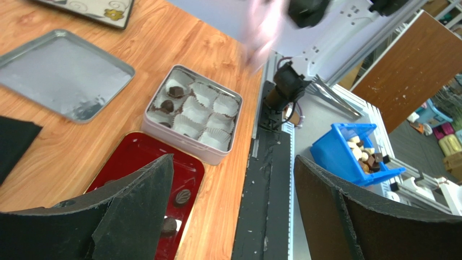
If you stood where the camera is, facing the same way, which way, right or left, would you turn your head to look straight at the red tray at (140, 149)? left
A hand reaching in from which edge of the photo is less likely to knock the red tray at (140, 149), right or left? right
